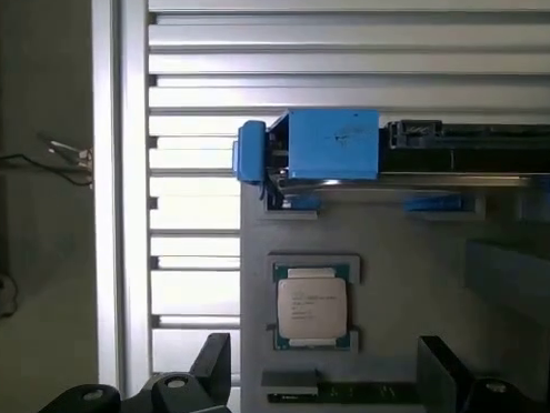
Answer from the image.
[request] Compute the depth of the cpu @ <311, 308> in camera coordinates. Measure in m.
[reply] 0.267 m
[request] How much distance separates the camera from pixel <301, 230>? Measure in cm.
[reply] 27.8 cm
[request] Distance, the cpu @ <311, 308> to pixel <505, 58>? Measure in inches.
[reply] 8.0 in
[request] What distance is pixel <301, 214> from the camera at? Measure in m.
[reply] 0.250 m
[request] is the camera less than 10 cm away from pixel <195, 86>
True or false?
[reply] false
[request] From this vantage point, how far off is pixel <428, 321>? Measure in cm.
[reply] 27.5 cm
